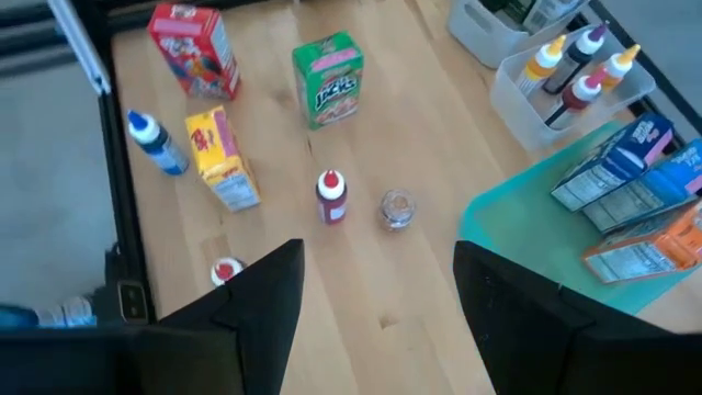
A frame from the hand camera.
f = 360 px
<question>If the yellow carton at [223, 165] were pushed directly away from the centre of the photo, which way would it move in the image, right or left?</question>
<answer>left</answer>
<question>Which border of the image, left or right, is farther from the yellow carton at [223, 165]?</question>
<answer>right</answer>
